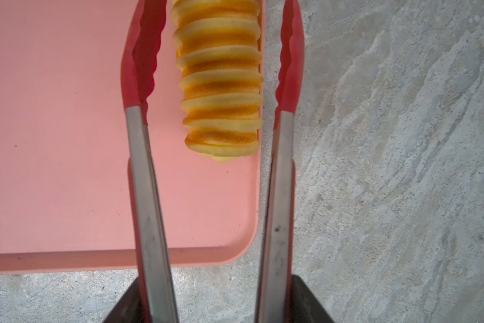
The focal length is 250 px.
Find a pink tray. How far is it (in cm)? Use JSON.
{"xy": [9, 3], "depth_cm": 18.9}
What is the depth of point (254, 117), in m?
0.184
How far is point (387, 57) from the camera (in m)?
0.235
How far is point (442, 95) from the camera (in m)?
0.244
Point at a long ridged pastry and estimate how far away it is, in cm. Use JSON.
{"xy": [215, 9], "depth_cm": 17.3}
